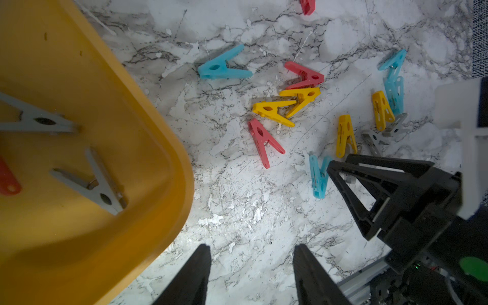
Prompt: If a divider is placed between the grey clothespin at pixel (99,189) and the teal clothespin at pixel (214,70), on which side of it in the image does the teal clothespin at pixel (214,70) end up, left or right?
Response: Right.

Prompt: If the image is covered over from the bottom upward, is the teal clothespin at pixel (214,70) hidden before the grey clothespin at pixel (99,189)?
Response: No.

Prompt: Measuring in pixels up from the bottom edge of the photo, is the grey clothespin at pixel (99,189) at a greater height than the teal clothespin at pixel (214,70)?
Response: No.

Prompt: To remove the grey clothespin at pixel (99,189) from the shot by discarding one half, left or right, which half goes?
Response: Left.

